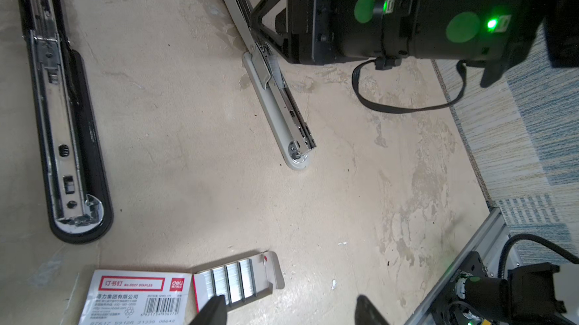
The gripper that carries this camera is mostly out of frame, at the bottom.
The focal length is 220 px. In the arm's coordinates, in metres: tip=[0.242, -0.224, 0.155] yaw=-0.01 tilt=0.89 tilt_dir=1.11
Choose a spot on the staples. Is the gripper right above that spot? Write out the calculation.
Staples: at (231, 281)
Spot straight below the gripper: (217, 281)
Error right in the picture ~ 0.014 m
Error up in the picture ~ -0.001 m
Picture right, in the arm's axes = (cos(yaw), sin(yaw)) = (cos(-0.01), sin(-0.01)) = (1.000, -0.010)
Picture up, in the arm's axes = (-sin(yaw), cos(yaw)) = (0.010, 1.000)
Move = error right * picture right + error up * picture up = 0.014 * (1.000, -0.010) + (-0.001) * (0.010, 1.000) = (0.014, -0.001) m
Target = tip + move = (0.242, -0.224) + (0.014, -0.001) = (0.256, -0.225) m
Distance to move = sqrt(0.014**2 + (-0.001)**2) = 0.014 m
Lined up (within 0.02 m)? 0.014 < 0.02, so yes
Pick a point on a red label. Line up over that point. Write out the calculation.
Red label: at (136, 298)
Spot straight below the gripper: (217, 281)
Error right in the picture ~ -0.062 m
Error up in the picture ~ -0.010 m
Picture right, in the arm's axes = (cos(yaw), sin(yaw)) = (cos(-0.01), sin(-0.01)) = (1.000, -0.010)
Picture up, in the arm's axes = (-sin(yaw), cos(yaw)) = (0.010, 1.000)
Move = error right * picture right + error up * picture up = -0.062 * (1.000, -0.010) + (-0.010) * (0.010, 1.000) = (-0.062, -0.009) m
Target = tip + move = (0.242, -0.224) + (-0.062, -0.009) = (0.180, -0.233) m
Distance to move = sqrt((-0.062)**2 + (-0.009)**2) = 0.063 m
Lined up before the move (within 0.02 m)? 0.063 >= 0.02, so no
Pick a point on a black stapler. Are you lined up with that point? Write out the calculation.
Black stapler: at (64, 127)
Spot straight below the gripper: (217, 281)
Error right in the picture ~ -0.123 m
Error up in the picture ~ 0.103 m
Picture right, in the arm's axes = (cos(yaw), sin(yaw)) = (cos(-0.01), sin(-0.01)) = (1.000, -0.010)
Picture up, in the arm's axes = (-sin(yaw), cos(yaw)) = (0.010, 1.000)
Move = error right * picture right + error up * picture up = -0.123 * (1.000, -0.010) + 0.103 * (0.010, 1.000) = (-0.122, 0.104) m
Target = tip + move = (0.242, -0.224) + (-0.122, 0.104) = (0.120, -0.120) m
Distance to move = sqrt((-0.122)**2 + 0.104**2) = 0.160 m
Lined up (within 0.02 m)? 0.160 >= 0.02, so no
